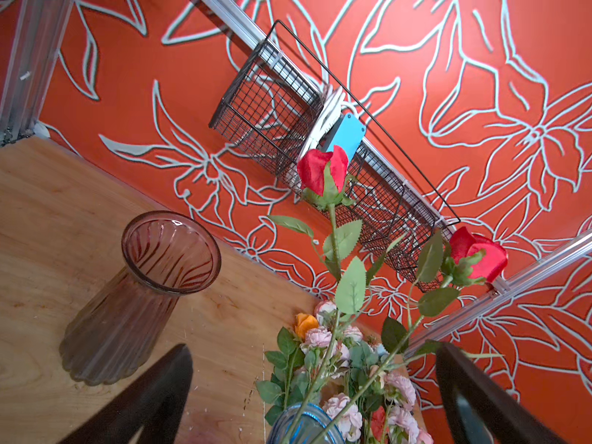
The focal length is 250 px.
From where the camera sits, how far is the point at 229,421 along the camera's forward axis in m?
0.404

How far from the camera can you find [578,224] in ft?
2.075

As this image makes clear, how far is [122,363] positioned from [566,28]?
2.771ft

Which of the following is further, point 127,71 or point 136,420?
point 127,71

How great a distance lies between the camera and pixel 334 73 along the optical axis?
451mm

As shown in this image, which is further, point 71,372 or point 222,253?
point 222,253

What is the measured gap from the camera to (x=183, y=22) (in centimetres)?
41.8

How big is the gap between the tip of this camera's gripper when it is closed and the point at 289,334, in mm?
519

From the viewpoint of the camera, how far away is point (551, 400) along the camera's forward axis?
0.583m

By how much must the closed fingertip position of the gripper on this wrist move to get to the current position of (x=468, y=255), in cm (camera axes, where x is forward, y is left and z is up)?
(15.5, -17.6, 1.5)

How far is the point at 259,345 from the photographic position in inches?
20.56

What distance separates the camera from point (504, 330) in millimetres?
724

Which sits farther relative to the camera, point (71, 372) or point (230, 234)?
point (230, 234)

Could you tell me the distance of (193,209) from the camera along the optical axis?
2.014ft

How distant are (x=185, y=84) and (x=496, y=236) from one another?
832 mm

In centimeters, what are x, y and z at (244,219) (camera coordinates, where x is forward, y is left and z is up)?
(63.4, 12.5, 0.7)

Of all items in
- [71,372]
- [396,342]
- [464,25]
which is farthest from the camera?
[464,25]

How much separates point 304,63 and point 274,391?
1.864 feet

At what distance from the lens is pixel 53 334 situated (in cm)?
34.0

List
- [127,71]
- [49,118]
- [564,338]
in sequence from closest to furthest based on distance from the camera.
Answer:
[127,71], [49,118], [564,338]

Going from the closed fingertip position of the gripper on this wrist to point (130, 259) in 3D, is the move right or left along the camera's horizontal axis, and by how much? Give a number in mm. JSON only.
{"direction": "left", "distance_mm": 152}

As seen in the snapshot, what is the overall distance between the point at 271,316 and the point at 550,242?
0.805m

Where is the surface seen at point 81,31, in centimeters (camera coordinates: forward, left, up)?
(43.0, 35.6, 29.8)

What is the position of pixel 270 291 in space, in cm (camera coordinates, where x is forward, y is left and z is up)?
(64.0, 6.2, -16.3)

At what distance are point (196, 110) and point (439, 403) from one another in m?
1.027

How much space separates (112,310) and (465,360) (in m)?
0.323

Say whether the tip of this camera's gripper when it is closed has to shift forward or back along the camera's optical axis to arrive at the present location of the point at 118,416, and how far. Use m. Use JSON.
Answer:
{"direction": "back", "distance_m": 0.029}
